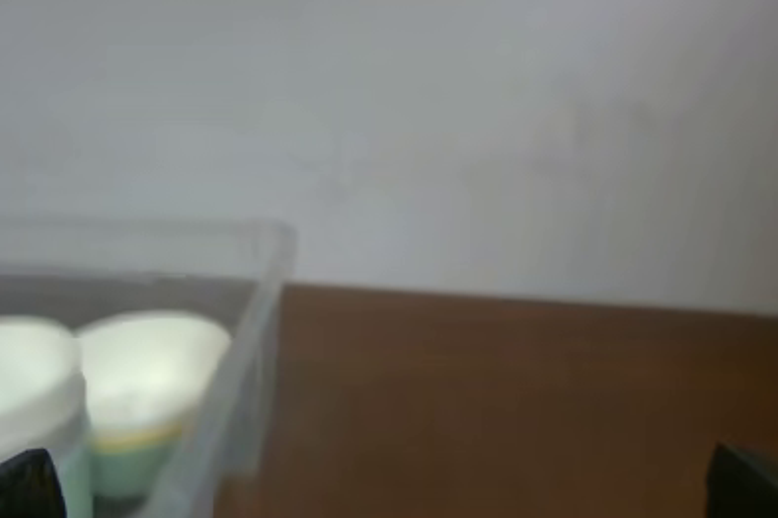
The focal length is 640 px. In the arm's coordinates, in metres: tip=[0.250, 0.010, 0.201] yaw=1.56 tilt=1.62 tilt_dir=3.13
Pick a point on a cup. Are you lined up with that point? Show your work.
Cup: at (153, 350)
Spot straight below the gripper: below the picture
Offset right in the picture ≈ -0.136 m
Offset up in the picture ≈ 0.287 m
Picture right, in the arm's axes = (cos(yaw), sin(yaw)) = (cos(1.56), sin(1.56)) = (0.011, 1.000)
Picture up, in the arm's axes = (-sin(yaw), cos(yaw)) = (-1.000, 0.011)
Move = offset right · picture right + offset up · picture up = -0.136 · (0.011, 1.000) + 0.287 · (-1.000, 0.011) = (-0.288, -0.133) m
Target = tip + move = (0.250, 0.010) + (-0.288, -0.133) = (-0.038, -0.123) m
Length of the move = √((-0.288)² + (-0.133)²) = 0.317 m
Lined up (within 0.02 m)? 0.317 ≥ 0.02, so no
